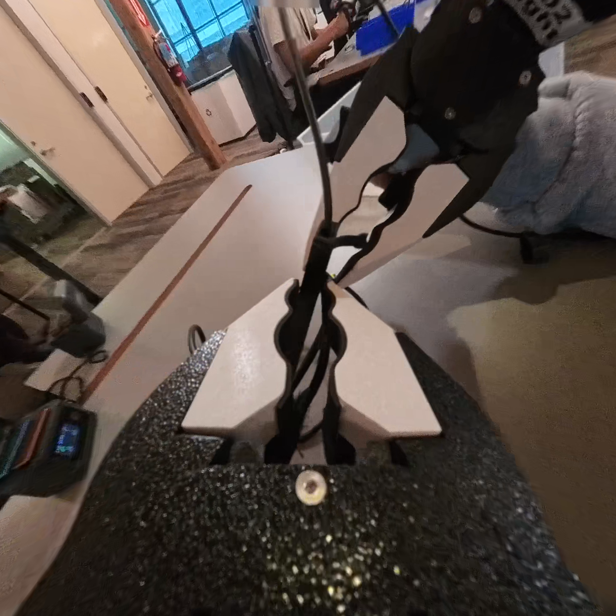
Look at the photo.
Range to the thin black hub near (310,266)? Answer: About 13.3 centimetres from the camera.
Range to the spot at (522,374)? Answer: About 19.1 centimetres from the camera.
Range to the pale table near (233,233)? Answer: About 49.6 centimetres from the camera.
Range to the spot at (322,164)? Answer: About 12.6 centimetres from the camera.
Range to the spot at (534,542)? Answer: About 4.6 centimetres from the camera.
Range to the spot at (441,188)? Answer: About 15.0 centimetres from the camera.
